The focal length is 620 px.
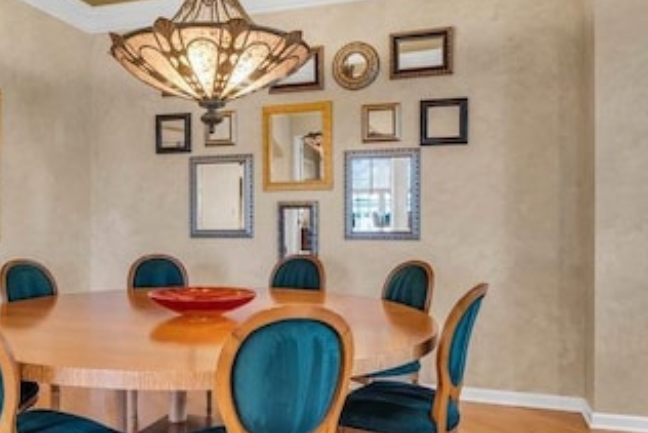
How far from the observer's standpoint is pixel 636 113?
11.5 feet

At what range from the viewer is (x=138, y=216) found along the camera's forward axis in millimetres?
4561

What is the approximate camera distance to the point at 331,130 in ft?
13.8

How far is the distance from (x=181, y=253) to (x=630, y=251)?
2839 mm

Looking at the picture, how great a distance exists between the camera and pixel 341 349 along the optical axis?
159 centimetres

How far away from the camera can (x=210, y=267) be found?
4.43 m

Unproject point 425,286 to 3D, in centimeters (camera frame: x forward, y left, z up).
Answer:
(300, -46, -33)

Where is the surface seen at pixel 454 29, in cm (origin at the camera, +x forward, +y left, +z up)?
(405, -79, 115)

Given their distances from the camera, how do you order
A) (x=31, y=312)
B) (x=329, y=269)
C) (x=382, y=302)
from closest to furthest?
(x=31, y=312)
(x=382, y=302)
(x=329, y=269)

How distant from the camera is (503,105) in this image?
3.98 meters

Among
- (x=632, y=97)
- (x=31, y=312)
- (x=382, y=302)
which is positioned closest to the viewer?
(x=31, y=312)

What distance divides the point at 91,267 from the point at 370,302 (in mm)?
2686

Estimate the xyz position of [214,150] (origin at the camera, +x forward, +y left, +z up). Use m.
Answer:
(4.44, 0.80, 0.47)

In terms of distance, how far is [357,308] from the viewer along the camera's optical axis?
260 cm

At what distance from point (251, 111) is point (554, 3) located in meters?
1.99

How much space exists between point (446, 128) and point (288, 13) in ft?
4.40

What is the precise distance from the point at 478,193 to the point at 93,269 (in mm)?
2844

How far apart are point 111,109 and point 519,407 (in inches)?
137

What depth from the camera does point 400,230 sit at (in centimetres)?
408

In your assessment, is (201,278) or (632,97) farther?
(201,278)

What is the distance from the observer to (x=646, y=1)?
11.6ft

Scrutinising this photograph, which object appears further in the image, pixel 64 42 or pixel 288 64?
pixel 64 42
